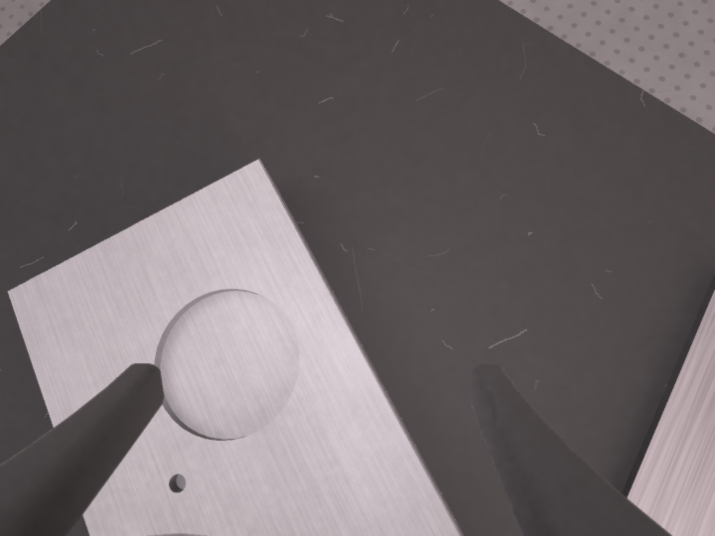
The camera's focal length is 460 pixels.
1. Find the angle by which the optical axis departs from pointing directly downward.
Approximately 14 deg
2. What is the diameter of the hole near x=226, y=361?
Approximately 1.6 in
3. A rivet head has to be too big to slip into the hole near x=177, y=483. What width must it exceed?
Approximately 0.2 in
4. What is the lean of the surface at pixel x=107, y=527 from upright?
Approximately 90 deg
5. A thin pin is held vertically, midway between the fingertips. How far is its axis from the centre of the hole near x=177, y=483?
Approximately 1.9 in
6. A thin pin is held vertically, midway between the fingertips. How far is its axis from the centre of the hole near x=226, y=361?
Approximately 1.2 in
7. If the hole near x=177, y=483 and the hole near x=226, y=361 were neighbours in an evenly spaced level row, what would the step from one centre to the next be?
Approximately 1.3 in
